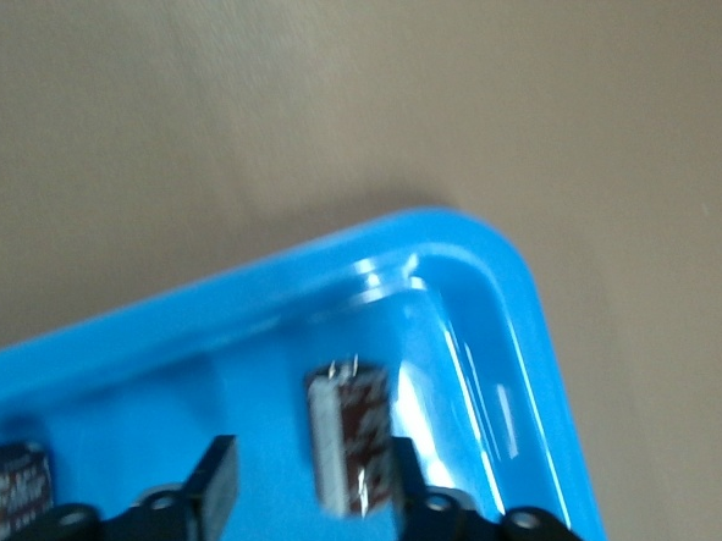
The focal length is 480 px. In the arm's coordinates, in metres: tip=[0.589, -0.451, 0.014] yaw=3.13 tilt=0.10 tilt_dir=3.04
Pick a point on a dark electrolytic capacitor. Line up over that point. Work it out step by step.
Dark electrolytic capacitor: at (352, 440)
Where the gripper would land: (312, 477)
Error right in the picture ≈ 0.012 m
Error up in the picture ≈ 0.020 m
Picture right, in the arm's axes = (cos(yaw), sin(yaw)) = (cos(3.13), sin(3.13)) = (-1.000, 0.012)
Picture up, in the arm's axes = (-sin(yaw), cos(yaw)) = (-0.012, -1.000)
Move = error right · picture right + error up · picture up = 0.012 · (-1.000, 0.012) + 0.020 · (-0.012, -1.000) = (-0.012, -0.020) m
Target = tip + move = (0.589, -0.451) + (-0.012, -0.020) = (0.577, -0.471) m
Length of the move = √((-0.012)² + (-0.020)²) = 0.023 m
Lined up before moving (within 0.02 m)? 0.023 ≥ 0.02, so no
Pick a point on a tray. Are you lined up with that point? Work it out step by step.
Tray: at (484, 257)
Where the gripper would land: (312, 477)
Error right in the picture ≈ 0.054 m
Error up in the picture ≈ 0.075 m
Picture right, in the arm's axes = (cos(yaw), sin(yaw)) = (cos(3.13), sin(3.13)) = (-1.000, 0.012)
Picture up, in the arm's axes = (-sin(yaw), cos(yaw)) = (-0.012, -1.000)
Move = error right · picture right + error up · picture up = 0.054 · (-1.000, 0.012) + 0.075 · (-0.012, -1.000) = (-0.055, -0.074) m
Target = tip + move = (0.589, -0.451) + (-0.055, -0.074) = (0.534, -0.525) m
Length of the move = √((-0.055)² + (-0.074)²) = 0.092 m
Lined up (within 0.02 m)? 0.092 ≥ 0.02, so no
